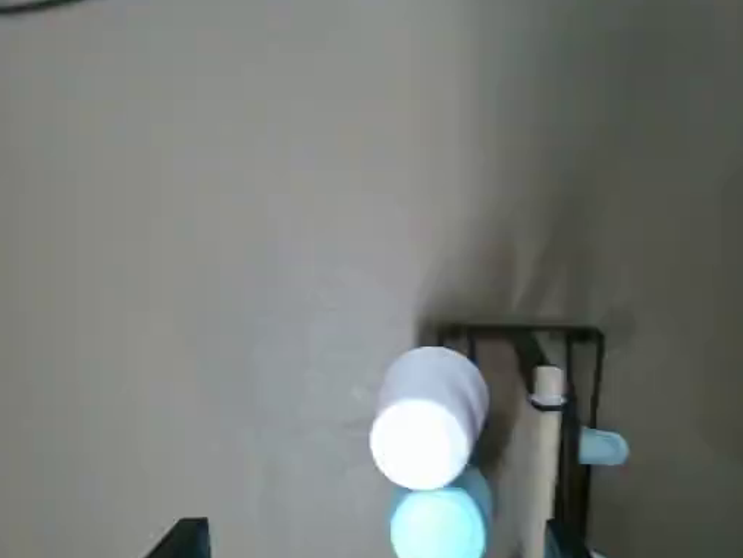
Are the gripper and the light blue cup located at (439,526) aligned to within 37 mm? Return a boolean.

false

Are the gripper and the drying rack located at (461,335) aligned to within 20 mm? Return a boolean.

false

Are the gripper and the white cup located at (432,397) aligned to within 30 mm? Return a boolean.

true

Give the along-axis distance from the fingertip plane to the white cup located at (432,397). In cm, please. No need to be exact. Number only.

17

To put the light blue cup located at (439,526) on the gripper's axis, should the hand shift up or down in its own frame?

down

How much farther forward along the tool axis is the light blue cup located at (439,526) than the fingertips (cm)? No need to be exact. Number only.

17

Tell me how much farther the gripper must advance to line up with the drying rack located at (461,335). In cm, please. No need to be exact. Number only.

32

